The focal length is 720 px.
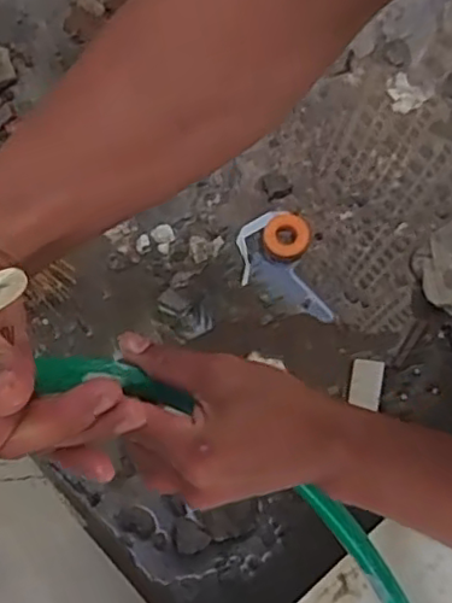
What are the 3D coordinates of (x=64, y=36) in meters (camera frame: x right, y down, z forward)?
(-0.194, -0.311, 0.883)

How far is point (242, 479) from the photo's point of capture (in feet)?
1.248

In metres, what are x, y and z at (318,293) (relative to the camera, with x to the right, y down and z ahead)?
(0.106, -0.006, 0.854)

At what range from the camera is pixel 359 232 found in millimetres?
869

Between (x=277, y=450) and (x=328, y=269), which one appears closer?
(x=277, y=450)

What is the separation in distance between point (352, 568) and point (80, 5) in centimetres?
71.7

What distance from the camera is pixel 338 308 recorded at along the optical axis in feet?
2.791

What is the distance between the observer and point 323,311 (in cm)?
85.0

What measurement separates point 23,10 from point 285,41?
2.064ft

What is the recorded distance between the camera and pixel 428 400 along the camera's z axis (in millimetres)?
814

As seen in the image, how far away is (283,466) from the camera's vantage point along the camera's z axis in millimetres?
387

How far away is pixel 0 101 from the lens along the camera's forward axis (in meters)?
0.865

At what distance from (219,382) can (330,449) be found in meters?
0.071

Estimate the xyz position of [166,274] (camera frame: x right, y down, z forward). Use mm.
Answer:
(-71, -29, 856)

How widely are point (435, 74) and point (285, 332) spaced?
362mm

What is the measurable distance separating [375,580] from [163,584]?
32.2 centimetres

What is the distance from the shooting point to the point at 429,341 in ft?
2.739

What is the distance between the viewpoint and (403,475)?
1.280 feet

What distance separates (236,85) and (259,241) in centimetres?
50.0

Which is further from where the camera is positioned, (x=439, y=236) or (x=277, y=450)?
(x=439, y=236)
